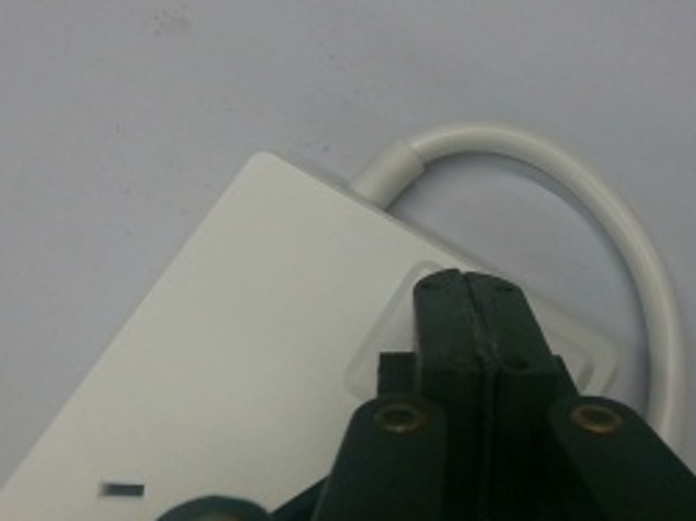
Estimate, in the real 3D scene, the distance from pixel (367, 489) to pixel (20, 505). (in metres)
0.085 metres
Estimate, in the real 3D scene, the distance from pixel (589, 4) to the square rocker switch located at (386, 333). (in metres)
0.112 metres
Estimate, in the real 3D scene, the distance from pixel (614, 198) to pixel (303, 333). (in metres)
0.078 metres
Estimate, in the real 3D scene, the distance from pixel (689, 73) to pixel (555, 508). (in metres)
0.129 metres
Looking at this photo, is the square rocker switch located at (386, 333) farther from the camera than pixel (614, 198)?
No
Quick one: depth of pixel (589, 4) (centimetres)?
15.9 centimetres
